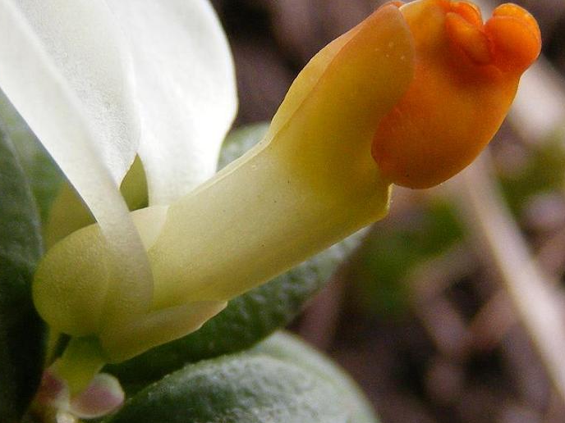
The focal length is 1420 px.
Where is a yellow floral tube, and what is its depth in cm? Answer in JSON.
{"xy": [308, 170], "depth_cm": 4.9}
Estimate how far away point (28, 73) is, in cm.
4.4
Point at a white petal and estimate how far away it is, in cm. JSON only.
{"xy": [52, 57], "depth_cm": 4.9}
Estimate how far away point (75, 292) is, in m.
0.049
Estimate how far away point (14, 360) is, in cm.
5.1
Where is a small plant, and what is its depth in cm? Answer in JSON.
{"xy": [80, 300], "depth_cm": 5.0}
